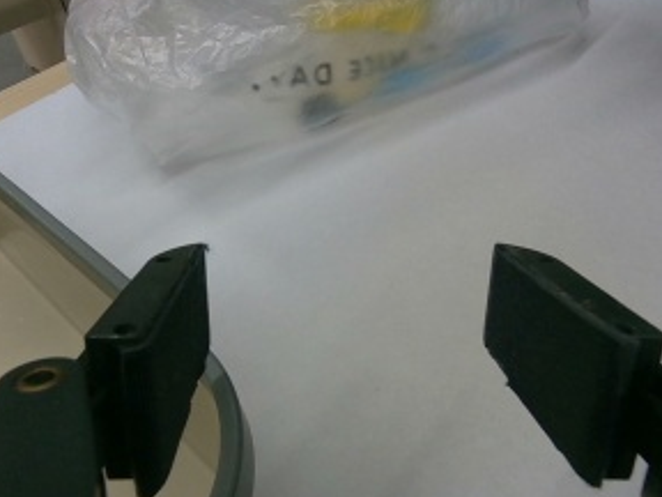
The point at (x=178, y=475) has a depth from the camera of 7.1 in.
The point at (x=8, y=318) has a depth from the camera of 9.2 in.
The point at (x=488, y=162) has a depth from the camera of 11.8 in.
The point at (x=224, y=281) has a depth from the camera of 9.8 in.
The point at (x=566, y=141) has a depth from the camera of 12.2 in.
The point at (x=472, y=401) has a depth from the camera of 7.9 in.
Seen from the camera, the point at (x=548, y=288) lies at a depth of 3.3 in.
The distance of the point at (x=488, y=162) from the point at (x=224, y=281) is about 6.7 in.
